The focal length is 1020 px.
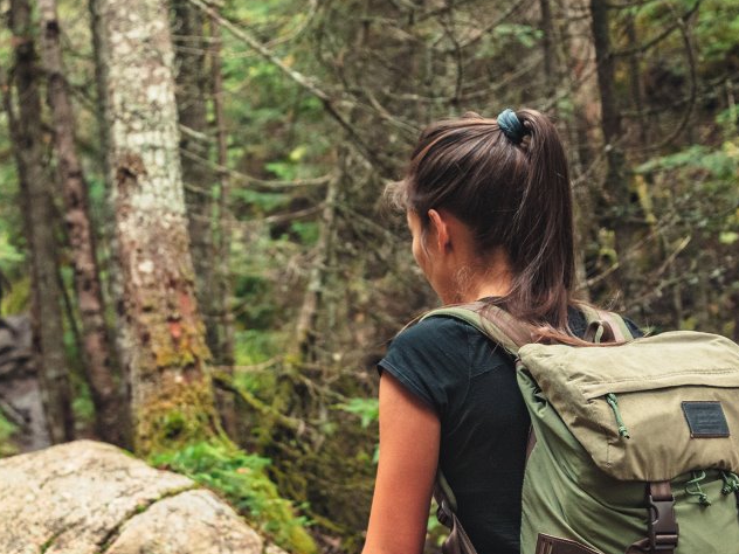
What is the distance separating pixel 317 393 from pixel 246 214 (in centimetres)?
978

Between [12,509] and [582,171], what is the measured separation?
5.31 meters

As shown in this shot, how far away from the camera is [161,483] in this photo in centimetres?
424

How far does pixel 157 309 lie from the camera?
20.4 feet

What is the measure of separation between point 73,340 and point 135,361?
45.8ft

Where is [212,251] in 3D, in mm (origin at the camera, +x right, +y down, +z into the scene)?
(-1737, -269, 10934)

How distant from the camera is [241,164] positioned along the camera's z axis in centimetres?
1796

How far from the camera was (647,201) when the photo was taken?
24.1 ft

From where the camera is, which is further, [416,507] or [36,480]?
[36,480]

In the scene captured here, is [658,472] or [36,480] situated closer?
[658,472]

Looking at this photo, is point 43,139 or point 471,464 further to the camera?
point 43,139

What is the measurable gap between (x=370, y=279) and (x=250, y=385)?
1756mm

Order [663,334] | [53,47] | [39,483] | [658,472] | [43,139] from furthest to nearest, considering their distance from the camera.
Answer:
[43,139] → [53,47] → [39,483] → [663,334] → [658,472]

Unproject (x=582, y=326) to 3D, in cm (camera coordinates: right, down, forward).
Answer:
(42, 10, 212)

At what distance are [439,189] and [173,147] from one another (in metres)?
4.59

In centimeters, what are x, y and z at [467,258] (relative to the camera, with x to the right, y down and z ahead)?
(19, -4, 207)

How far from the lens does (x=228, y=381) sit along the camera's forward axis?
22.1 feet

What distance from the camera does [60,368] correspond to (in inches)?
388

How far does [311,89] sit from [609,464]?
5.29 metres

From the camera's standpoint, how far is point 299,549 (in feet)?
16.3

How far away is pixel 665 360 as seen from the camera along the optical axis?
74.4 inches

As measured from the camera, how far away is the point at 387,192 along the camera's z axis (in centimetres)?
220

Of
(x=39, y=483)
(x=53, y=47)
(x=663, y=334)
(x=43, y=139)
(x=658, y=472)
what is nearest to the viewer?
(x=658, y=472)
